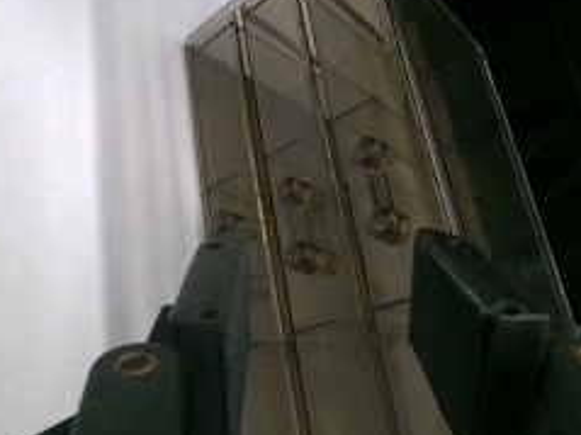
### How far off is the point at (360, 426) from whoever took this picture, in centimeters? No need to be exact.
16 centimeters

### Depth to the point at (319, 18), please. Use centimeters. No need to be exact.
21 centimeters

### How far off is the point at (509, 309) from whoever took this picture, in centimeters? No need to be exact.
7 centimeters

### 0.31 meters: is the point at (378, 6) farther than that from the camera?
No

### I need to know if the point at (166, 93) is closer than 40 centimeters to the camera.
Yes

